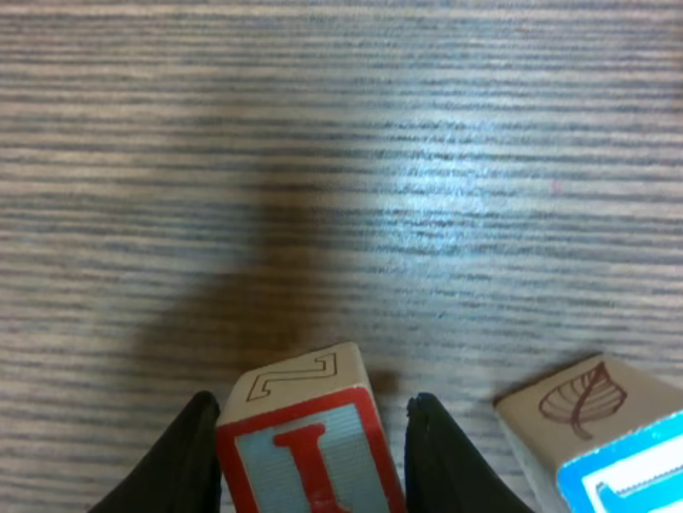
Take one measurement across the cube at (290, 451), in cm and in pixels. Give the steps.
True size ≈ 2.9 cm
Endpoints: (223, 472), (380, 425)
Size in pixels = √((380 - 223)² + (472 - 425)²) = 164 px
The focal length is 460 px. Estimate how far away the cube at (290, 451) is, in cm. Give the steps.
Distance from the camera = focal length · true size / size in pixels = 460 · 2.9 / 164 = 8.1 cm
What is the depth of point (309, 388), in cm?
8.7
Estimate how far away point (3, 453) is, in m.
0.12
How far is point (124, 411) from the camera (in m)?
0.12
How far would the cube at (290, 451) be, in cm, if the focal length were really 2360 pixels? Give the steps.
Distance from the camera = focal length · true size / size in pixels = 2360 · 2.9 / 164 = 41.7 cm
